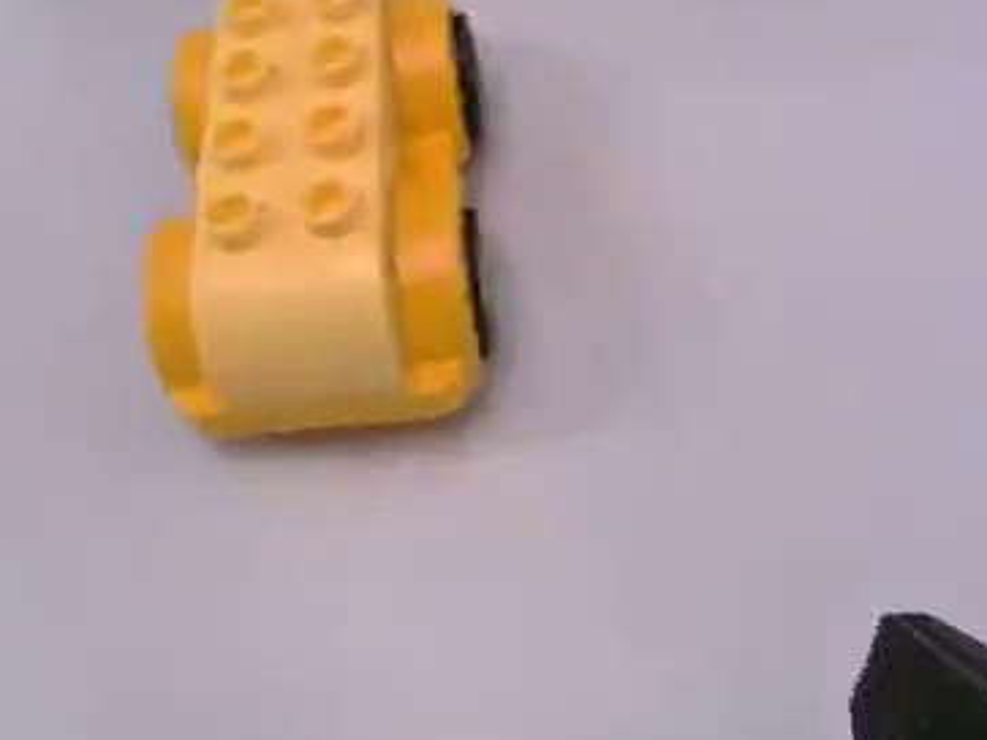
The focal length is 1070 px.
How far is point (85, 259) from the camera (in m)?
0.232
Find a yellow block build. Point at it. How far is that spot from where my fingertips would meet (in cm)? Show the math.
Where the fingertips would meet: pixel (359, 681), depth ≈ 9.5 cm
Yellow block build: pixel (314, 297), depth ≈ 16.8 cm
Forward = object depth − fingertip depth = 16.8 − 9.5 = 7.3 cm
Right of the fingertips ≈ -0.7 cm
Down from the fingertips ≈ -3.4 cm
Straight-line distance = √(forward² + right² + down²) = √(7.3² + (-0.7)² + (-3.4)²) = 8.1 cm
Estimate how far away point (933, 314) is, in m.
0.182
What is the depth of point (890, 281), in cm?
18.7
